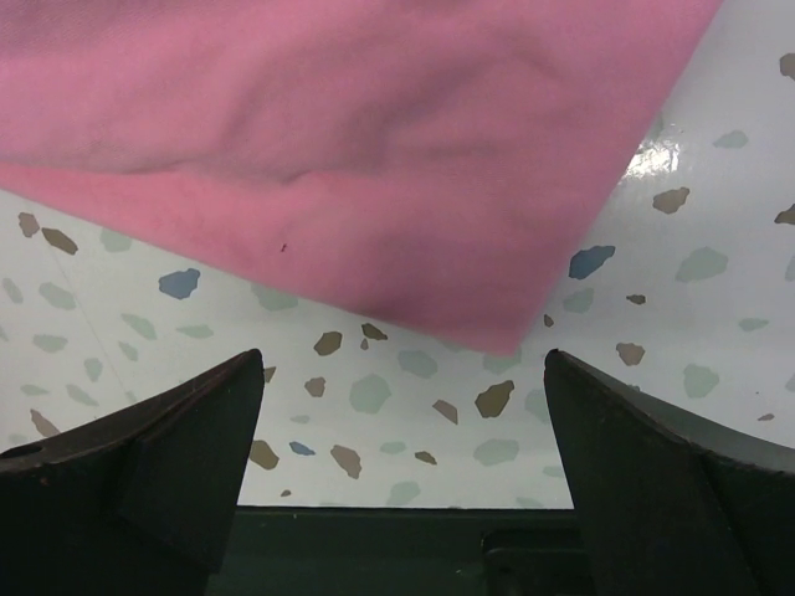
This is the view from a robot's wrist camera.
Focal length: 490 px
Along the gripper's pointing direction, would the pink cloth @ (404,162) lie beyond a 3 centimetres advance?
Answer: Yes
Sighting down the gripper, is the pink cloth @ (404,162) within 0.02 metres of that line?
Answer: No
